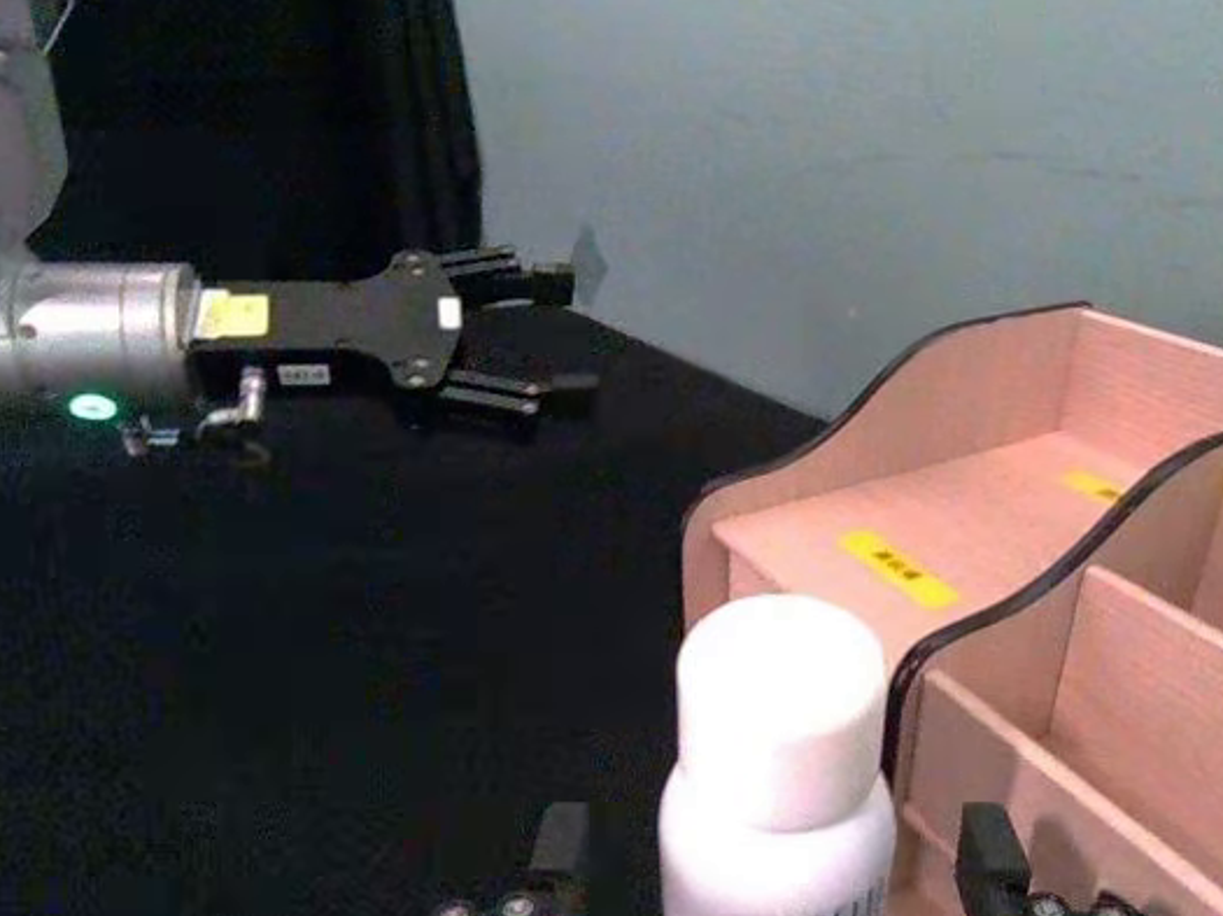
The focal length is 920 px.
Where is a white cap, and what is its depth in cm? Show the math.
Location: (781, 679)
Edge pixels: (781, 595), (781, 830)
Apparent size = 830 - 595 = 235 px
Actual size: about 4.0 cm
Distance = focal length * actual size / apparent size = 920 * 4.0 / 235 = 15.7 cm
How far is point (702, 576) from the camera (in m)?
0.326
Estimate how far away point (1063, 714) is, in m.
0.275
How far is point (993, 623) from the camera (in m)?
0.244
